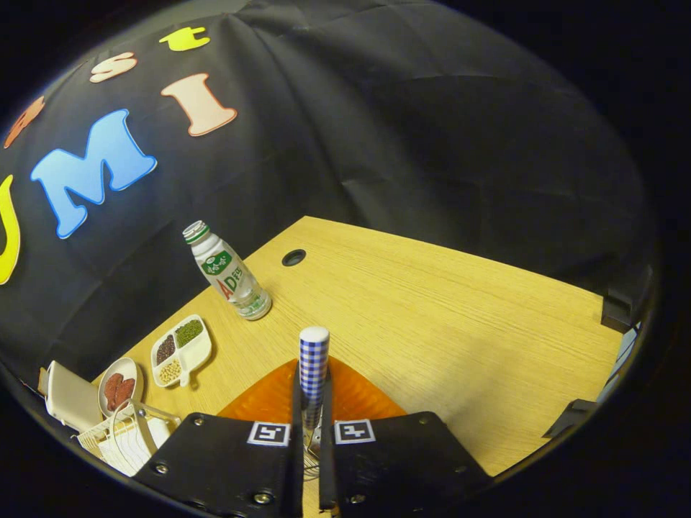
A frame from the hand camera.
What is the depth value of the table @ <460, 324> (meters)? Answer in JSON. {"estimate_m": 0.271}
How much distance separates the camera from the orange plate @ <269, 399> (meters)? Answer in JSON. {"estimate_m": 0.083}
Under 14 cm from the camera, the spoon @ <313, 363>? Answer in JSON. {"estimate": true}
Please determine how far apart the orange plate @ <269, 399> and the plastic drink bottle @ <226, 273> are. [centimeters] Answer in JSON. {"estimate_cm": 27.7}
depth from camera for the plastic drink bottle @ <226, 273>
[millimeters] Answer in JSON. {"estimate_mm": 315}
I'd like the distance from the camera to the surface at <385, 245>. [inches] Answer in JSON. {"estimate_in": 18.4}
